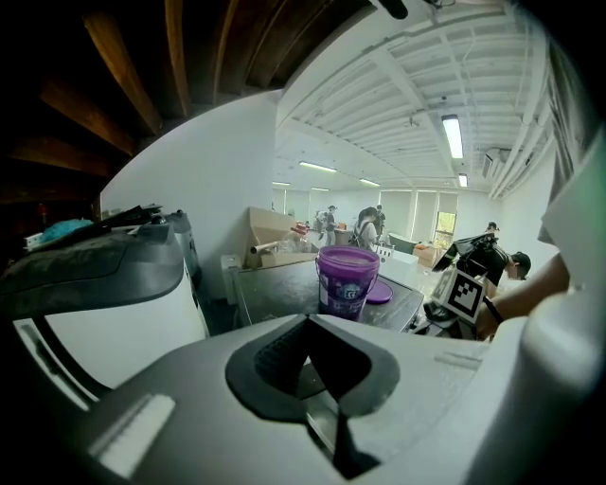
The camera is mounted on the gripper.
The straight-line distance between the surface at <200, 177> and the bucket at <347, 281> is 1.43 m.
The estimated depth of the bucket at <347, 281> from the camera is 0.31 m.
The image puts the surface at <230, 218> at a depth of 1.30 m.
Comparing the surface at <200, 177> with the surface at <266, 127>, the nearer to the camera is the surface at <200, 177>.
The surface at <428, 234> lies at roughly 4.21 m from the camera.
